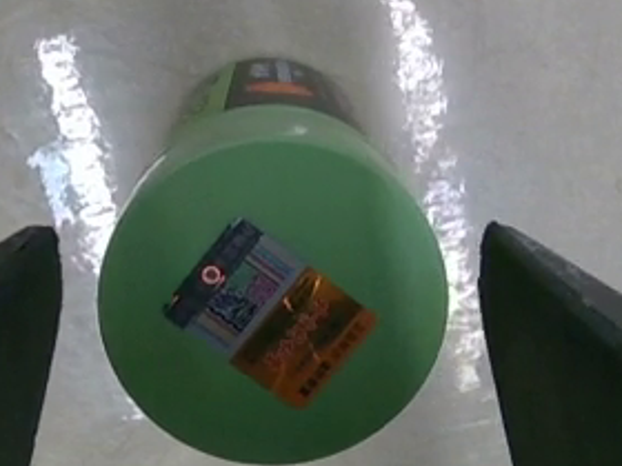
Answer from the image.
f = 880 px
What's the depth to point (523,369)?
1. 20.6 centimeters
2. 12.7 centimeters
2.
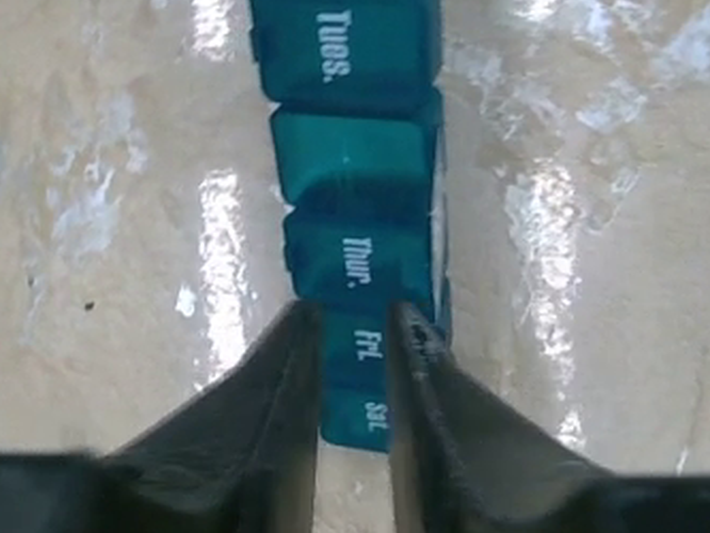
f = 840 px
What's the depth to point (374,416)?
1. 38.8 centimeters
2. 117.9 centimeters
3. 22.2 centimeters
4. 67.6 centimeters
3.
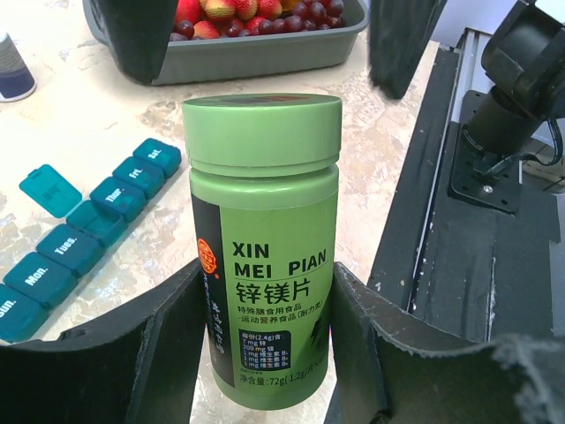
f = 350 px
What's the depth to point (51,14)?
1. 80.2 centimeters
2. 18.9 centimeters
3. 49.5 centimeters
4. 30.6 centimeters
3.
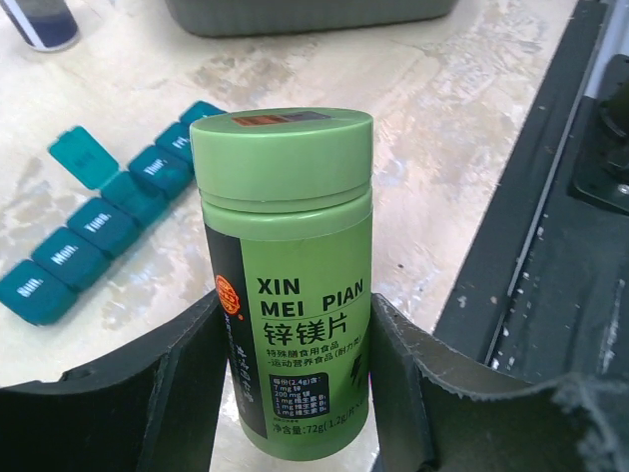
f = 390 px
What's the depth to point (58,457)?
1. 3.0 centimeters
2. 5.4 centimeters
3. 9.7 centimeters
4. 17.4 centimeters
2.
